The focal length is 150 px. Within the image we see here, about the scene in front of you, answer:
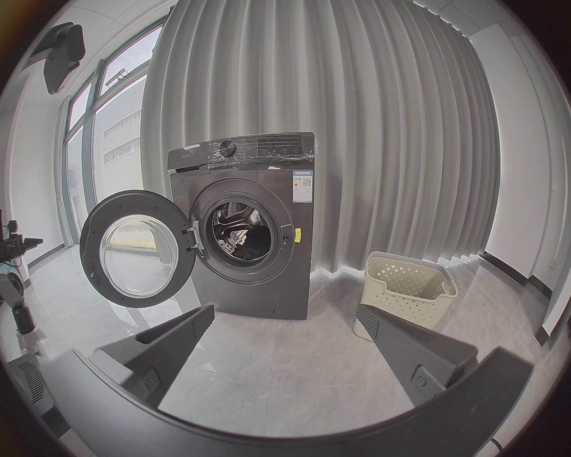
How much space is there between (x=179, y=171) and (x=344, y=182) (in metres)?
0.875

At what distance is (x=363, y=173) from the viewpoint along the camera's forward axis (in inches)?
35.65

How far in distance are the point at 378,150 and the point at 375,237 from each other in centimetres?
58.7

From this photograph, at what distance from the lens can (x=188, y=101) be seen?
72.6 centimetres

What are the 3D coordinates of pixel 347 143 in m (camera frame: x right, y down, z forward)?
(0.371, -0.510, 0.821)

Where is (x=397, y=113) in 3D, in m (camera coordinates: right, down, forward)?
(0.725, -0.749, 0.721)

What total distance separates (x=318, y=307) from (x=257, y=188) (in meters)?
0.711

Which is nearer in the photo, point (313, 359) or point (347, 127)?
point (313, 359)

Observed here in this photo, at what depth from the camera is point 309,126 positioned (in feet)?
2.597

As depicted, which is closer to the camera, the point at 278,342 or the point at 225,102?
the point at 278,342

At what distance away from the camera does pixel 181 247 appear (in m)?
0.542

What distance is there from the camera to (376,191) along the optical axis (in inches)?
35.15

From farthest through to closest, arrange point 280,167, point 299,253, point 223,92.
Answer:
point 223,92
point 299,253
point 280,167

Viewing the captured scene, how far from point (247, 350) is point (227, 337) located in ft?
0.401

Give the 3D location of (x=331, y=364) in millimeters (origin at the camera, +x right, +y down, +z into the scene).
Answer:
(188, 554, 491)

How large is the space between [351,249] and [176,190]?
1.131 metres

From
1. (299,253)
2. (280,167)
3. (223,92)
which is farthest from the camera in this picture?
(223,92)

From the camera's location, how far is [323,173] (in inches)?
36.78

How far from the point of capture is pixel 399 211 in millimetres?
925

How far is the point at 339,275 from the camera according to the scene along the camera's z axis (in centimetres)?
110.5

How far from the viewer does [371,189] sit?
90.9cm

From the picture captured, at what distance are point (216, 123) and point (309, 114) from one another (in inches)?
22.70

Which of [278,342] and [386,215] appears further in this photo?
[386,215]
